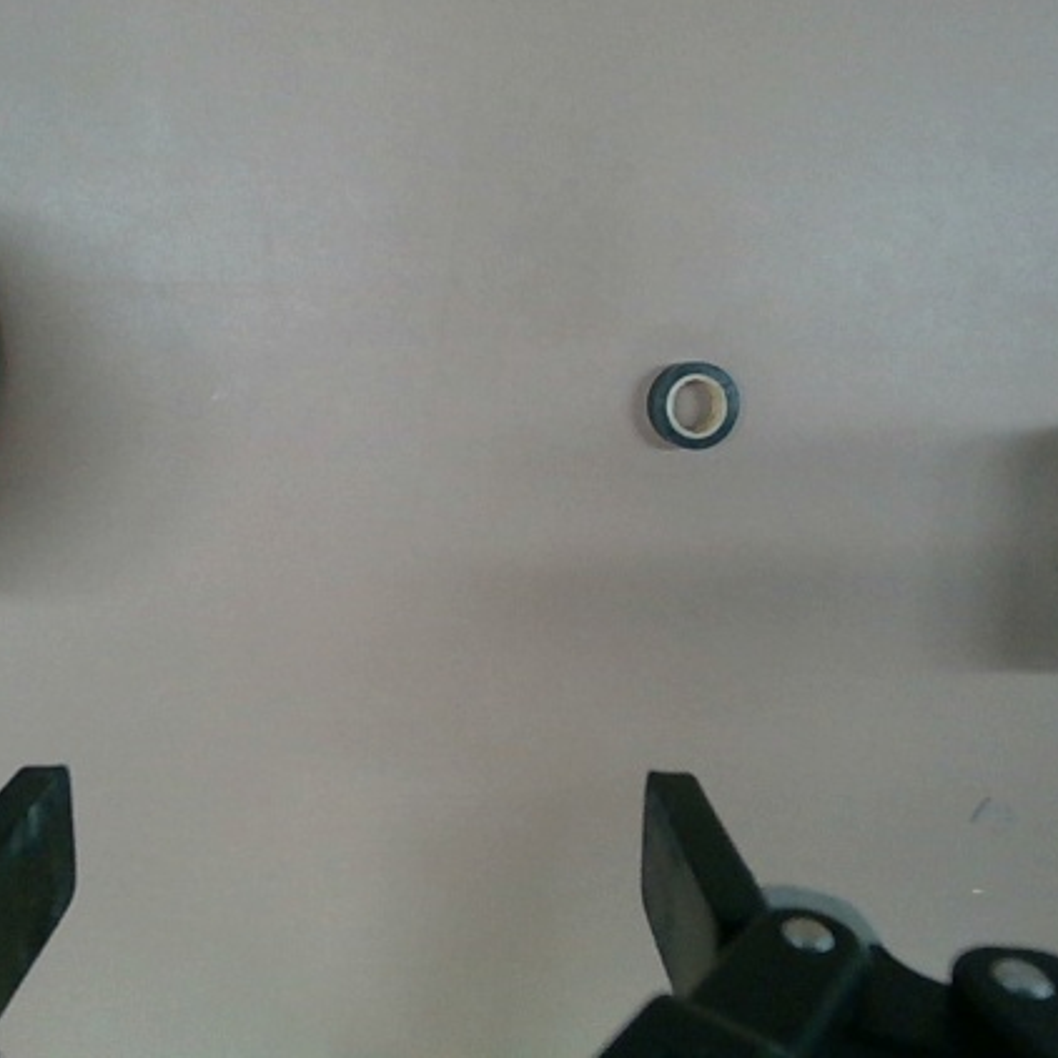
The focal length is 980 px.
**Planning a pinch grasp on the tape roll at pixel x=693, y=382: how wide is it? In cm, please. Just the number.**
5.8

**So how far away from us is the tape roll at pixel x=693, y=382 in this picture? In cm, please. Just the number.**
59.9

